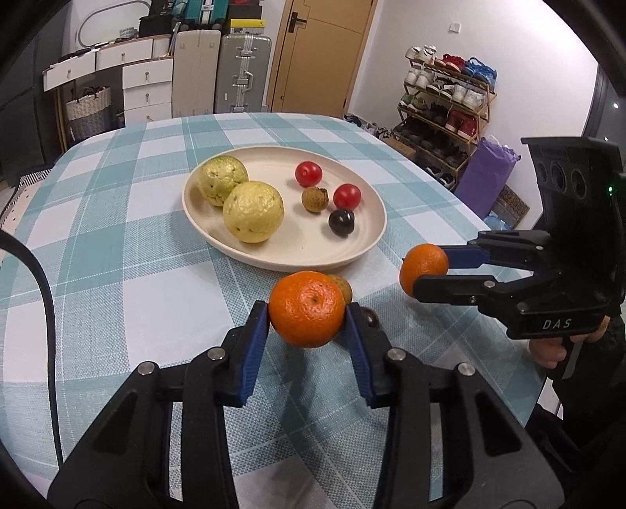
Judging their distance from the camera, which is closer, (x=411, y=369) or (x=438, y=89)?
(x=411, y=369)

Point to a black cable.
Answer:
(43, 282)

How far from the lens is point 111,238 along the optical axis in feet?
0.583

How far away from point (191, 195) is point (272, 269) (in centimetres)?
12.3

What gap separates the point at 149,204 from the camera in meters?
0.223

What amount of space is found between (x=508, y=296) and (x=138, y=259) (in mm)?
267

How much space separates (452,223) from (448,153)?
1.666m

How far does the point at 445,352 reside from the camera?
17.2 centimetres

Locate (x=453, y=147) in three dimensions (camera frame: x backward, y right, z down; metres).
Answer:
(-1.556, 1.182, -0.791)

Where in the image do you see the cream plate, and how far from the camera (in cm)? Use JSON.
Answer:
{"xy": [352, 259], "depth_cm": 19.7}

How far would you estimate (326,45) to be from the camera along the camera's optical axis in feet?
5.874

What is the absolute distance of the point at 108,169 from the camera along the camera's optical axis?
0.834ft

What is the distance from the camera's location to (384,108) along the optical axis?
2.115m

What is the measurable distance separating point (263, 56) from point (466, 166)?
1.701 metres

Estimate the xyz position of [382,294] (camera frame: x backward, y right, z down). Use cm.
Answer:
(-20.8, 6.8, 4.4)

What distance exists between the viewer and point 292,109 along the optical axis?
87.35 inches

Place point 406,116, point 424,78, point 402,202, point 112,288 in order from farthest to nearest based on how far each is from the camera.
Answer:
point 406,116
point 424,78
point 402,202
point 112,288

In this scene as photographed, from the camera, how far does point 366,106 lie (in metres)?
2.310

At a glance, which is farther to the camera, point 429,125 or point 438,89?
point 429,125
